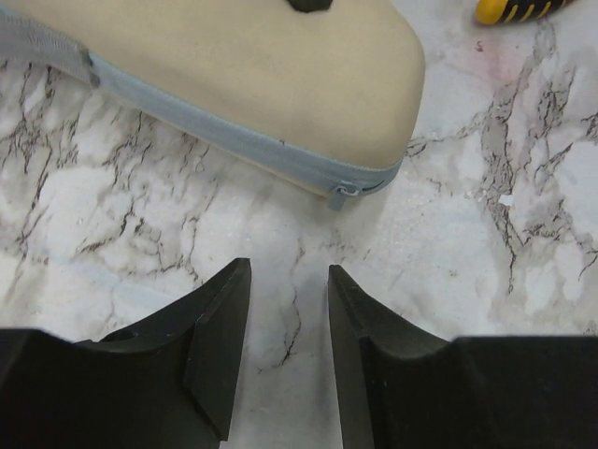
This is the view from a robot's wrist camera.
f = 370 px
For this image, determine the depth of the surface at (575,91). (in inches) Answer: 7.5 inches
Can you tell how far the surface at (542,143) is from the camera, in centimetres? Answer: 18.2 centimetres
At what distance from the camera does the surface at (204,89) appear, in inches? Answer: 4.8 inches
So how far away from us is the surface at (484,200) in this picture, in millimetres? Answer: 175 millimetres
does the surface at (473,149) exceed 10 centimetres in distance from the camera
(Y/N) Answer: Y
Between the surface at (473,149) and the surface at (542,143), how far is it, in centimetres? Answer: 3.7 centimetres
